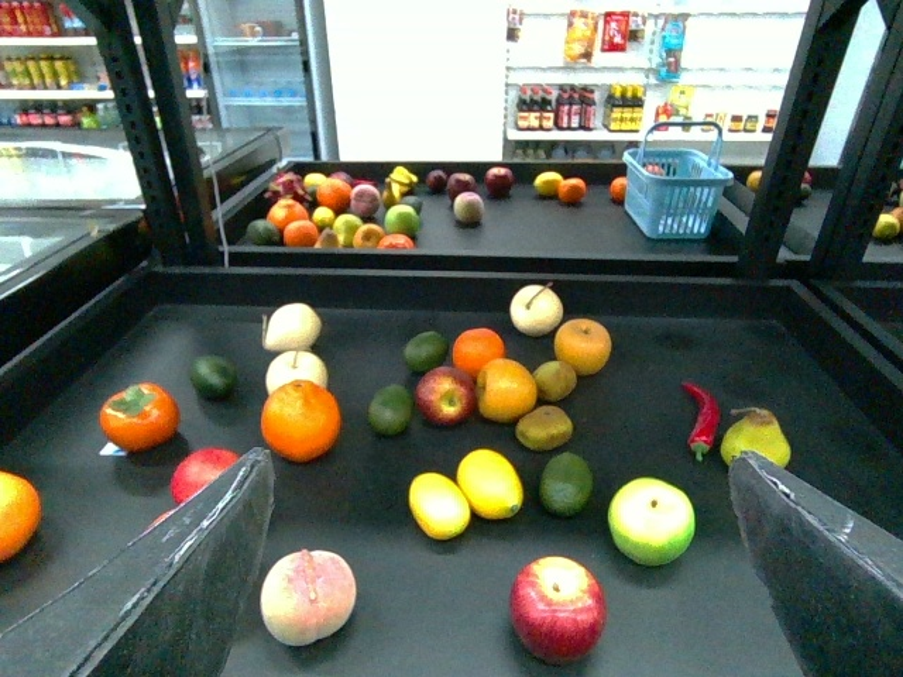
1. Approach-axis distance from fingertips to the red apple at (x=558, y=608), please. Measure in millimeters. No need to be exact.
Approx. 221 millimetres
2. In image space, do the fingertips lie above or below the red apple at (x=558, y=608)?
Above
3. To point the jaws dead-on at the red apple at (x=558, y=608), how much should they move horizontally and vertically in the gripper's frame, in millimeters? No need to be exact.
81 millimetres to the right, then 358 millimetres down
